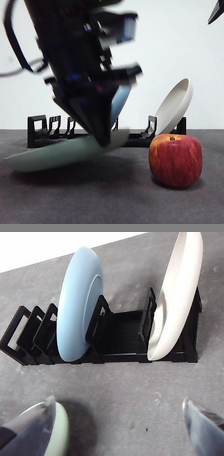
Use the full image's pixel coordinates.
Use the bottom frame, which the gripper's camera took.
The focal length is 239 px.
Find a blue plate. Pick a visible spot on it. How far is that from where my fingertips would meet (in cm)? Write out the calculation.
Where the fingertips would meet: at (120, 404), depth ≈ 13.4 cm
Blue plate: at (79, 303), depth ≈ 33.9 cm
Forward = object depth - fingertip depth = 33.9 - 13.4 = 20.5 cm
Right of the fingertips ≈ -5.7 cm
Down from the fingertips ≈ -10.4 cm
Total distance = sqrt(forward^2 + right^2 + down^2) = sqrt(20.5^2 + (-5.7)^2 + (-10.4)^2) = 23.7 cm
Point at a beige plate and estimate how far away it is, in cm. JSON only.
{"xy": [174, 295], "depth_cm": 26.6}
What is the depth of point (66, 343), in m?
0.358
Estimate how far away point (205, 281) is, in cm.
46.6
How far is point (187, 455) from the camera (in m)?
0.320
